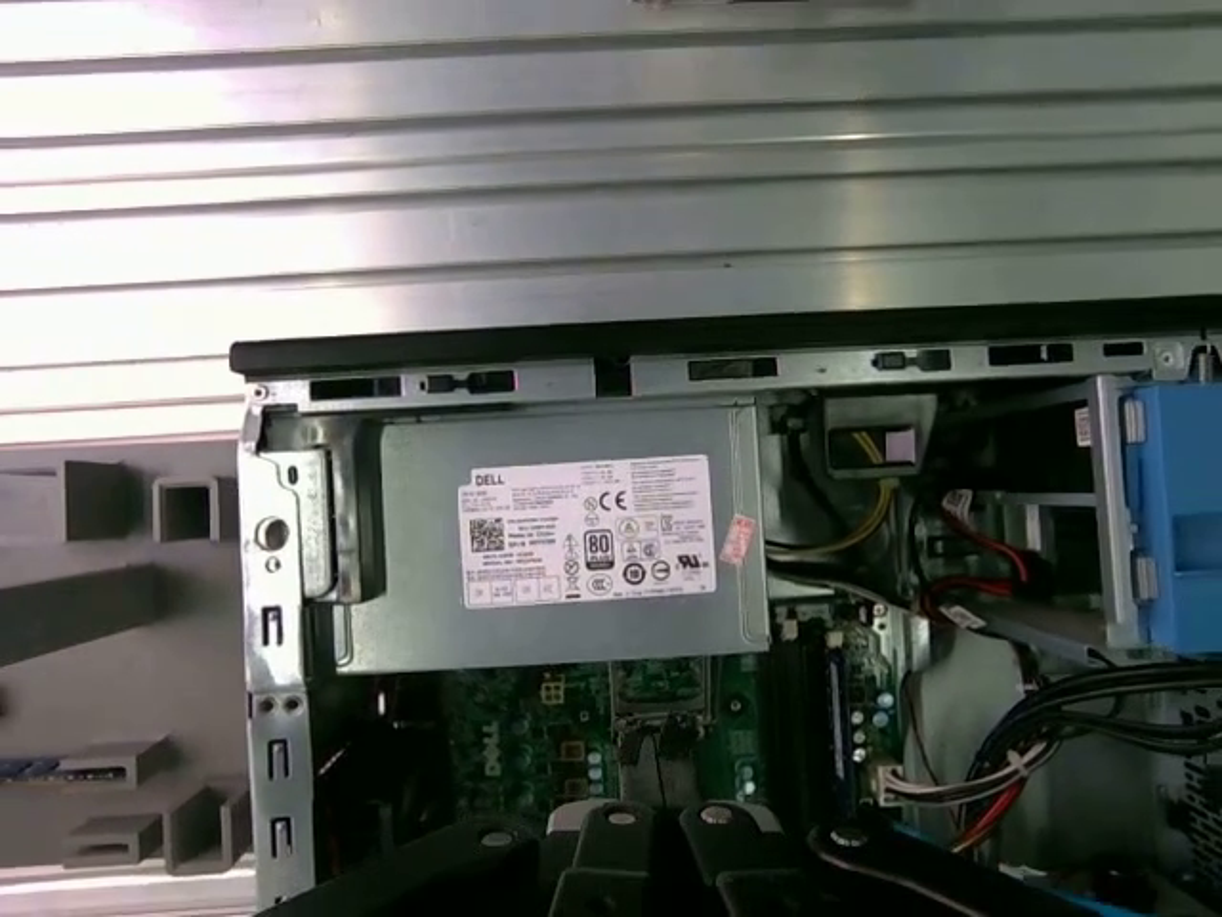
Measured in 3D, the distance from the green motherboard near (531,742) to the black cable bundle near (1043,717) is 0.231 meters.
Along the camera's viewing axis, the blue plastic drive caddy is 0.226 meters out.
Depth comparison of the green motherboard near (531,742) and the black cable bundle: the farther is the green motherboard.
